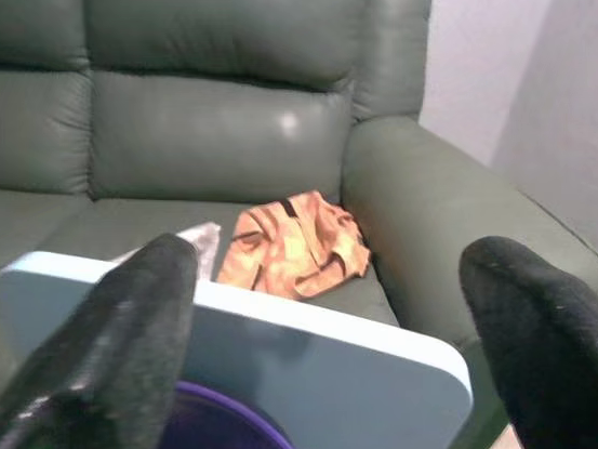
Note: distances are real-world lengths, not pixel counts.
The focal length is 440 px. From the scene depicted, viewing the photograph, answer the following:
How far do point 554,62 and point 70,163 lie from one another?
1.109 metres

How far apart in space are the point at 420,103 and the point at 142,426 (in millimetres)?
963

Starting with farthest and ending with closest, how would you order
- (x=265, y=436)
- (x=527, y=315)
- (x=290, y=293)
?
(x=290, y=293), (x=265, y=436), (x=527, y=315)

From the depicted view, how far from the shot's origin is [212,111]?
33.64 inches

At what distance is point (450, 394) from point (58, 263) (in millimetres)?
295

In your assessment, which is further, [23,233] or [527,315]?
[23,233]

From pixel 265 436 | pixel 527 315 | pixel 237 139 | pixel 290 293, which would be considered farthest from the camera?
pixel 237 139

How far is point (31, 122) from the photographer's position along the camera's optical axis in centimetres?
85.2

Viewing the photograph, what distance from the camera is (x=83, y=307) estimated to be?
6.7 centimetres

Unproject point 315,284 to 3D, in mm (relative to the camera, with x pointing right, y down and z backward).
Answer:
(24, 87, -643)

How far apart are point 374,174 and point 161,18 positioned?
491 millimetres

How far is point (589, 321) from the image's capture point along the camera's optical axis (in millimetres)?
63

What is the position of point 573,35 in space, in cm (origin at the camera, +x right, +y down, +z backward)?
(62.0, -42.7, -98.9)

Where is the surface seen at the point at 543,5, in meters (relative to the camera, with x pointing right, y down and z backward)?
(0.599, -0.536, -1.074)

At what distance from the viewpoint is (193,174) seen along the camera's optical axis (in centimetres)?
84.7

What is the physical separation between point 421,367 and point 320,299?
33.4 centimetres

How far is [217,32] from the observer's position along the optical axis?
2.710ft

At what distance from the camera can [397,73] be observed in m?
0.902

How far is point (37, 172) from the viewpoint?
85.5 cm

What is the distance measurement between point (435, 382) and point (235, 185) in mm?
627

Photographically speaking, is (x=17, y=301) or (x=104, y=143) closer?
(x=17, y=301)

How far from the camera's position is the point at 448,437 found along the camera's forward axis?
1.031ft
